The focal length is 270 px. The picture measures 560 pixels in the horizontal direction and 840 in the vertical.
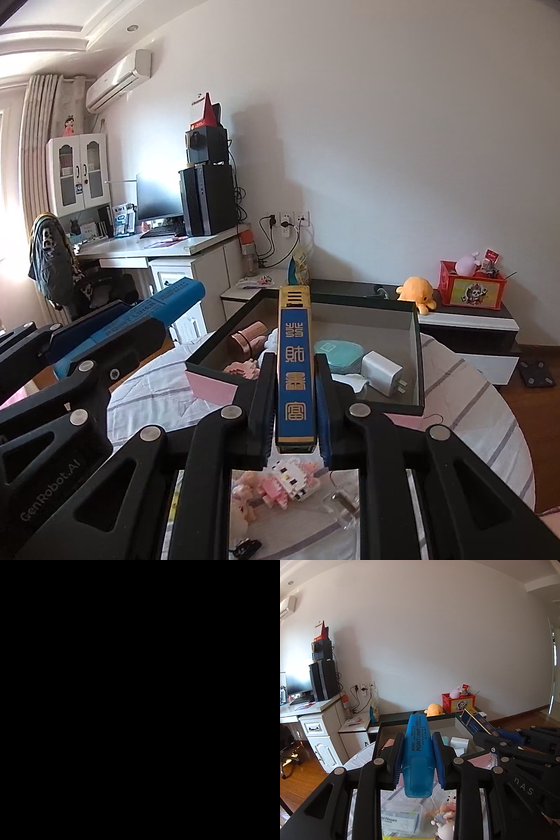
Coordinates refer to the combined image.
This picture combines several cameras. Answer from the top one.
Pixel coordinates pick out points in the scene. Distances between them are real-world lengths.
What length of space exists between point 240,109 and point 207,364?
1.530 metres

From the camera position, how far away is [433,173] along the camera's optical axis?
1093 mm

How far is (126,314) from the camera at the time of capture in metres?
0.127

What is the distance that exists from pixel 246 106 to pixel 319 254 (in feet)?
3.269

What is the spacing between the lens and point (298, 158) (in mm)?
1332

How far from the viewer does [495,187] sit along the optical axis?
96.7 centimetres

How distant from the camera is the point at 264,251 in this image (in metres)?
1.568

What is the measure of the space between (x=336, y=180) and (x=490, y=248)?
0.915 meters

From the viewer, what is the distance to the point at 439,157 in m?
1.053

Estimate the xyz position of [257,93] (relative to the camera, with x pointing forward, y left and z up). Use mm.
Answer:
(1278, 148, 1097)

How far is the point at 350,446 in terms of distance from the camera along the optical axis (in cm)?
6.5

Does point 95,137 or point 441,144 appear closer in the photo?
point 441,144

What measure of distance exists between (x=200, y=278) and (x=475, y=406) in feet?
3.791

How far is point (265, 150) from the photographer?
1385 millimetres

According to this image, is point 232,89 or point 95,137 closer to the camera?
point 232,89

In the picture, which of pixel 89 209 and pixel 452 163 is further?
pixel 89 209

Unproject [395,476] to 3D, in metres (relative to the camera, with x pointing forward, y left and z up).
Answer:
(0.045, -0.027, -0.046)
